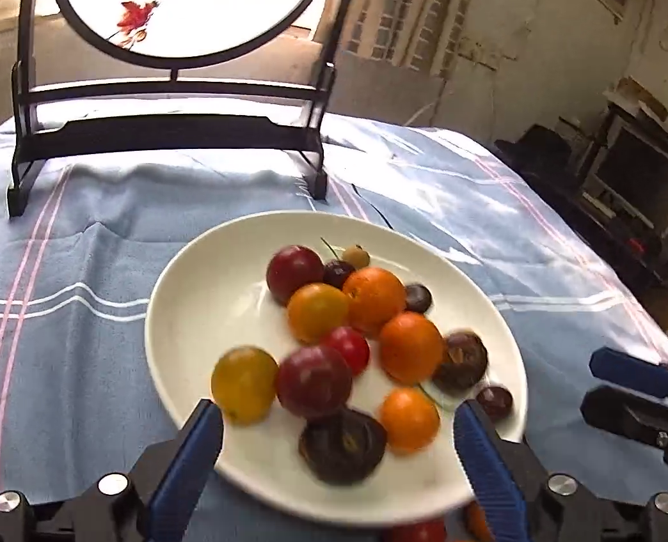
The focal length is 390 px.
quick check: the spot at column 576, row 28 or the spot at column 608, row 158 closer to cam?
the spot at column 576, row 28
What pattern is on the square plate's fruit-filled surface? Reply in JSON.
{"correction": "the plate is round, not square", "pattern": "none visible, plain white"}
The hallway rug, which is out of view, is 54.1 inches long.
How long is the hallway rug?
54.1 inches
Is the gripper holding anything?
No, its fingers are open with nothing gripped between them.
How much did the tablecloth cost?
The photo can't show what the tablecloth cost, so I can't tell.
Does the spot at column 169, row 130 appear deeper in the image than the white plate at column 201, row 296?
yes
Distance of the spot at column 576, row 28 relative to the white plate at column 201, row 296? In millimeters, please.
1697 mm
